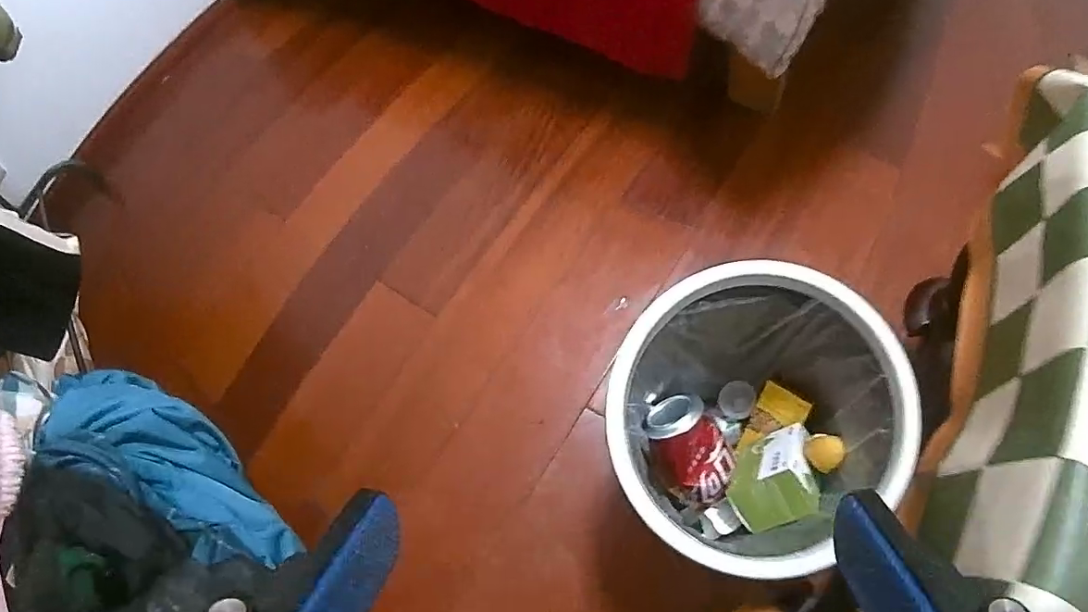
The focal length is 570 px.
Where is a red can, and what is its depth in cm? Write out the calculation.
Pixel: (688, 446)
Edges: (666, 398), (714, 503)
Size in pixels = √((714 - 666)² + (503 - 398)²) = 115 px
Actual size ≈ 11.5 cm
Depth = focal length · actual size / size in pixels = 570 · 11.5 / 115 = 57.0 cm
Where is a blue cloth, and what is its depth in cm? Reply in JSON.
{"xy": [236, 521], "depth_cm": 51.0}
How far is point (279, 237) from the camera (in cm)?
83.2
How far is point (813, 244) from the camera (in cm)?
78.3
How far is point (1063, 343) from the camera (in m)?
0.286
